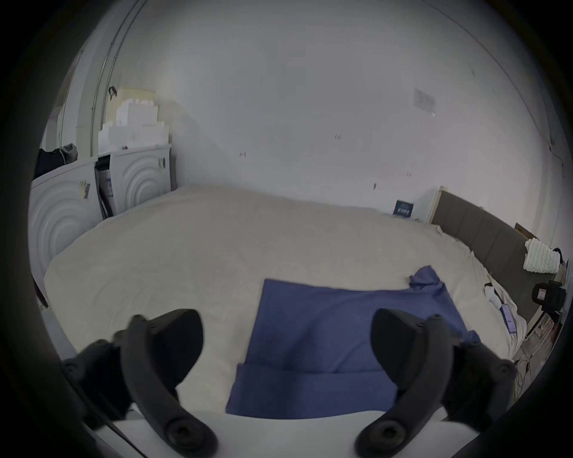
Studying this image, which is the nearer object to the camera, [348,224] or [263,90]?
[348,224]

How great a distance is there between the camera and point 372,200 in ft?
3.778

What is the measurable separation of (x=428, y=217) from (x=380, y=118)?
89.2 cm

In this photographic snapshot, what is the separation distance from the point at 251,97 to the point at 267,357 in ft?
4.419

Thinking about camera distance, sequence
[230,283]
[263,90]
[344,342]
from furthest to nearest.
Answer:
[263,90], [230,283], [344,342]

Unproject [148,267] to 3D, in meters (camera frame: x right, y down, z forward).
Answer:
(-0.388, 0.105, 0.364)

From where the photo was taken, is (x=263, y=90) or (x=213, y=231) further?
(x=263, y=90)

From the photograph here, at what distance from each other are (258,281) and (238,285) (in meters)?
0.053

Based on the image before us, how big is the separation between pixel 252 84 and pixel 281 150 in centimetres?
54.4

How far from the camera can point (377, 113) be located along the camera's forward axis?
880mm

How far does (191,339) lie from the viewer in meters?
0.066

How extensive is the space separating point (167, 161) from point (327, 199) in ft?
4.118

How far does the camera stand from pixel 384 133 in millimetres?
933

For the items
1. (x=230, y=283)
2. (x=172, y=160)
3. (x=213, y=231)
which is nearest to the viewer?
(x=230, y=283)

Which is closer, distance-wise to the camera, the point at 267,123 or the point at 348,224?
the point at 348,224

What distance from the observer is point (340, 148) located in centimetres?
102.7

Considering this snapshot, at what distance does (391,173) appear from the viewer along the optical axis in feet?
3.436

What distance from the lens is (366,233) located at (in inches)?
29.18

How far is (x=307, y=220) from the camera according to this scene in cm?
78.7

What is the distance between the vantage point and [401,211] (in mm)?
1150

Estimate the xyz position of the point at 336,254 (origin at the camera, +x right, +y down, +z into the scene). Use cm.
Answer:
(16.7, 8.5, 55.2)

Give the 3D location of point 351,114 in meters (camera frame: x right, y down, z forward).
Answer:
(0.429, -0.777, 0.912)

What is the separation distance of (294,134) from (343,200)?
0.584 m
